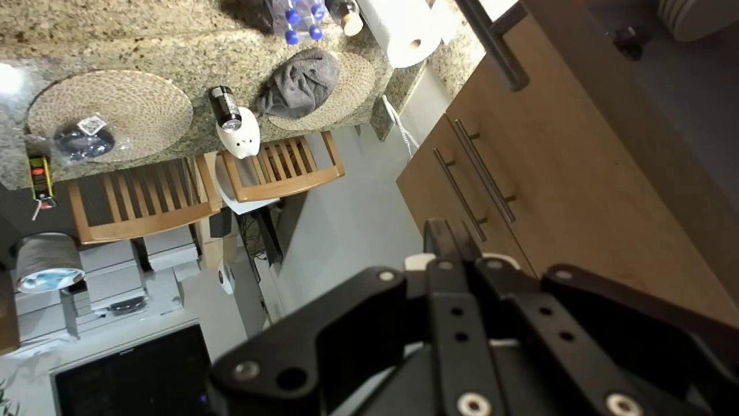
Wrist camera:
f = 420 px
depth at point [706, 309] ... 0.50 m
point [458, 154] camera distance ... 0.80 m
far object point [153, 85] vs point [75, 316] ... Point [75, 316]
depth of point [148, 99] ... 1.10 m
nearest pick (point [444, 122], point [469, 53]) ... Point [444, 122]
